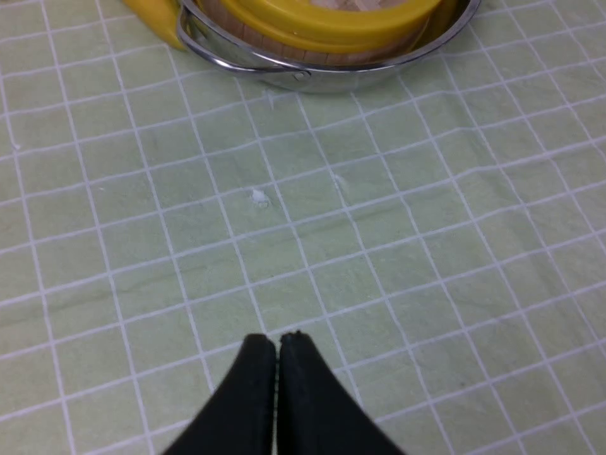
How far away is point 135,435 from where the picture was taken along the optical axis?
0.364 meters

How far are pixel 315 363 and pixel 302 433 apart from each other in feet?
0.061

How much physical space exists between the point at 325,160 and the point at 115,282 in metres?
0.193

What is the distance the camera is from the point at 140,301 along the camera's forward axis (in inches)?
15.76

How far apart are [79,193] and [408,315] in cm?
26.5

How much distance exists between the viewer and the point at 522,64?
1.789 feet

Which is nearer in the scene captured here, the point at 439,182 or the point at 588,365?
the point at 588,365

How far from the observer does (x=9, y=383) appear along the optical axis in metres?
0.365

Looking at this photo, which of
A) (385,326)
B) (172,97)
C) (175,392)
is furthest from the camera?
(172,97)

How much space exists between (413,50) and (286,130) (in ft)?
0.400

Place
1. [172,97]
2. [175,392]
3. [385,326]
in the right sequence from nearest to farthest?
[175,392]
[385,326]
[172,97]

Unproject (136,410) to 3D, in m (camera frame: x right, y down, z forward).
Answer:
(-0.110, 0.121, 0.370)

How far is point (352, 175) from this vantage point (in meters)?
0.468

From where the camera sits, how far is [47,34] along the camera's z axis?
1.592 feet

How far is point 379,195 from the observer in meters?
0.464

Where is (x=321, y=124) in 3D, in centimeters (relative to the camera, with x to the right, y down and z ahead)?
(1.6, -8.7, 48.5)

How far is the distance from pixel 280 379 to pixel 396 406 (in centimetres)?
32.1

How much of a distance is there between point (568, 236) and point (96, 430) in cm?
38.4

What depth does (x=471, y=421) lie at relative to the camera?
40.0cm

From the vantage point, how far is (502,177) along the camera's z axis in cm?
48.9

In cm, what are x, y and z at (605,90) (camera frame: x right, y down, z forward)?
(27.7, -12.5, 54.6)

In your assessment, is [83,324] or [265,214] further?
[265,214]

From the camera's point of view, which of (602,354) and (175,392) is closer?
(175,392)
